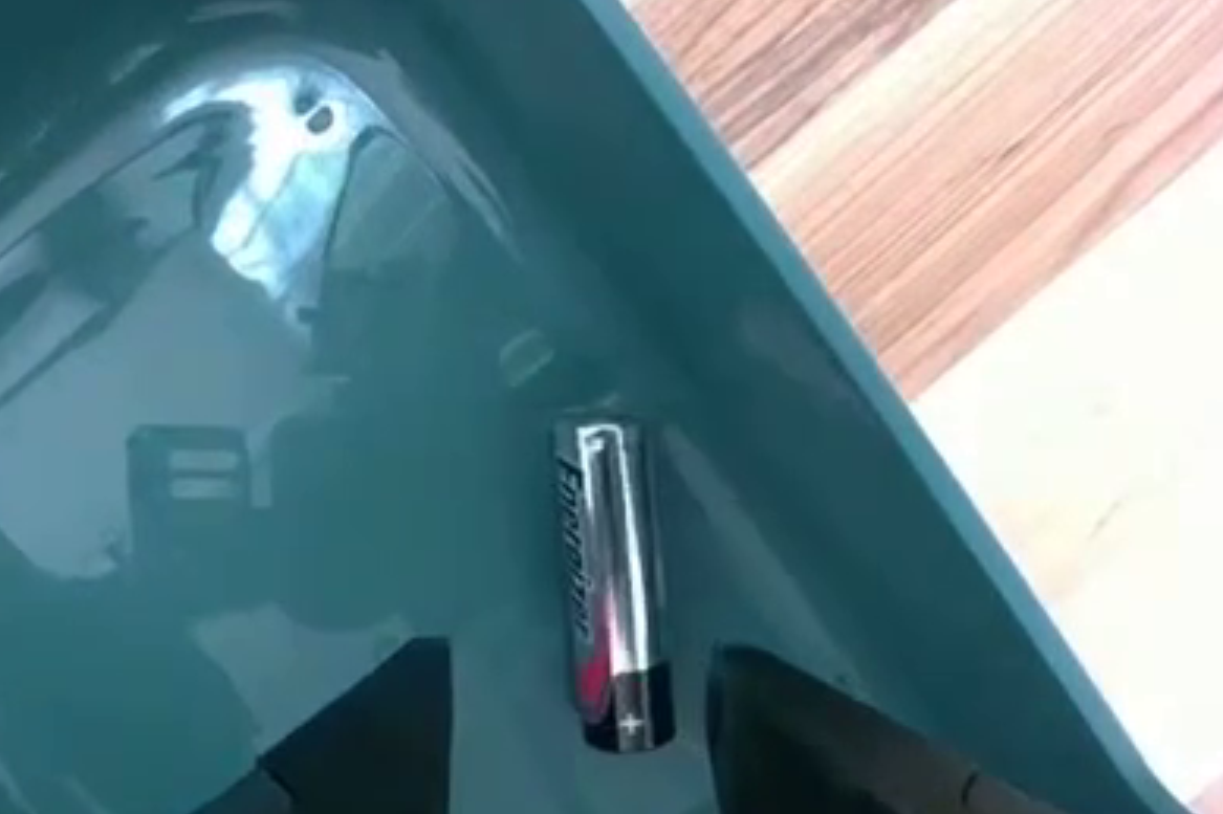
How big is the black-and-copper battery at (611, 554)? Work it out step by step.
True size ≈ 4.7 cm
Endpoints: (601, 417), (626, 752)
Size in pixels = √((626 − 601)² + (752 − 417)²) = 336 px
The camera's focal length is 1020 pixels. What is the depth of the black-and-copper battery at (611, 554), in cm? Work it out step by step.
Depth = focal length × true size / size in pixels = 1020 × 4.7 / 336 = 14.3 cm
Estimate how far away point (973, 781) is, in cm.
7.4
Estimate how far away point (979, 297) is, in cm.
15.8
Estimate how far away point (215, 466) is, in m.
0.154
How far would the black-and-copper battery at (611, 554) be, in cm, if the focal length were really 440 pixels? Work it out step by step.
Depth = focal length × true size / size in pixels = 440 × 4.7 / 336 = 6.2 cm
